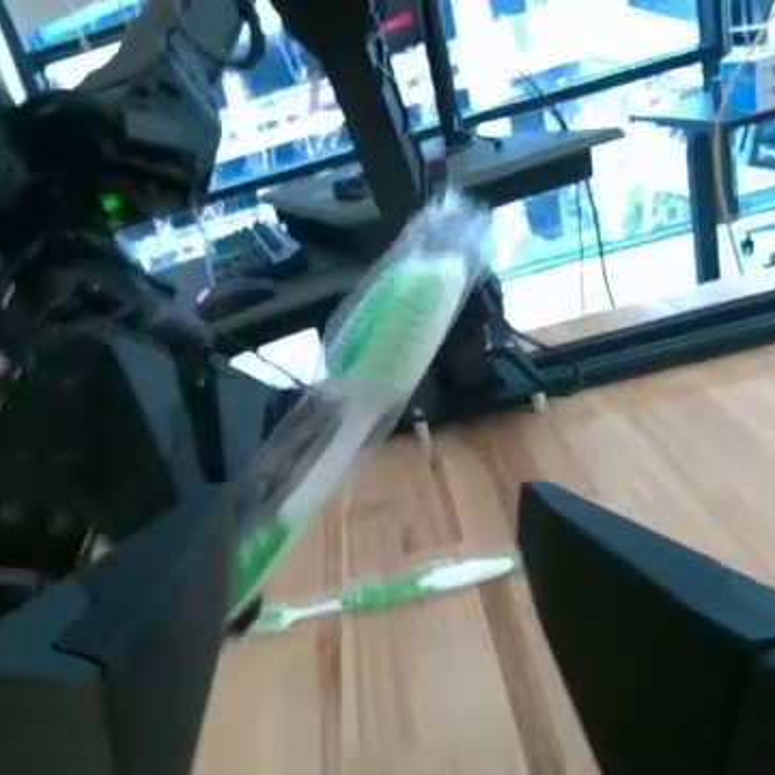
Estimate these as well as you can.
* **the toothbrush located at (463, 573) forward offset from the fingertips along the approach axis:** 28 centimeters
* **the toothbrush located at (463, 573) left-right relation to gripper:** right
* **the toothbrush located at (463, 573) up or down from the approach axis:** down
